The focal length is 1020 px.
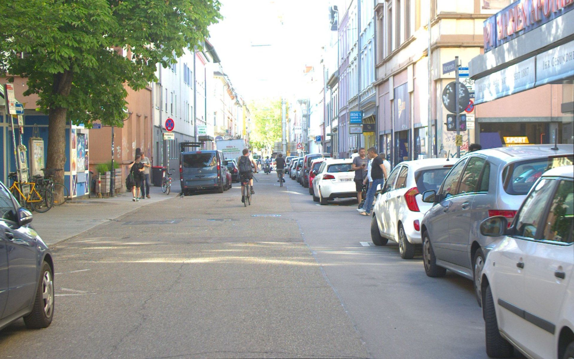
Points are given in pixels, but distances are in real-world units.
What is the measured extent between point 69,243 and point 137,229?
2.97 meters

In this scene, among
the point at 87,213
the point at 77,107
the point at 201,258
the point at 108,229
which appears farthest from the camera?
the point at 77,107

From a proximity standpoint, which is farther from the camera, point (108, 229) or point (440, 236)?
point (108, 229)

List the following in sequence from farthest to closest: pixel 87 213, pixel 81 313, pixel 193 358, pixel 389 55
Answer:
pixel 389 55, pixel 87 213, pixel 81 313, pixel 193 358

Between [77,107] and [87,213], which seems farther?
[77,107]

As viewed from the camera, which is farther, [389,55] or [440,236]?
[389,55]

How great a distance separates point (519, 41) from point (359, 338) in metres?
9.60

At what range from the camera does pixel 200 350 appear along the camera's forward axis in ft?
26.3

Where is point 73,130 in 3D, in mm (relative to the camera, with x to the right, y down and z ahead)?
(-6648, -1409, 32115)

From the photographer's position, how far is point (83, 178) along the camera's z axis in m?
35.0

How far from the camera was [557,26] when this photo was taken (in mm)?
14361

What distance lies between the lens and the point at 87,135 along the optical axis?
35.7 meters

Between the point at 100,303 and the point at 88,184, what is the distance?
25.6 metres

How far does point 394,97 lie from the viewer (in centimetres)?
4716

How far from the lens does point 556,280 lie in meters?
5.71

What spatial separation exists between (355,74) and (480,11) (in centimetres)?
4258

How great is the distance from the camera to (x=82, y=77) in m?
31.7

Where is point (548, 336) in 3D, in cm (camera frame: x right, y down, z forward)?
(155, 94, 602)

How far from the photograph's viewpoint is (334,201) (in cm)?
3371

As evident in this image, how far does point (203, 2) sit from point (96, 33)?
3.13m

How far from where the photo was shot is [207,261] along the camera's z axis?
49.1 feet

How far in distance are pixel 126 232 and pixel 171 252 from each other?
15.6ft

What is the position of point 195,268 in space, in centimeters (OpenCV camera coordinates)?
(-123, 125, 1403)
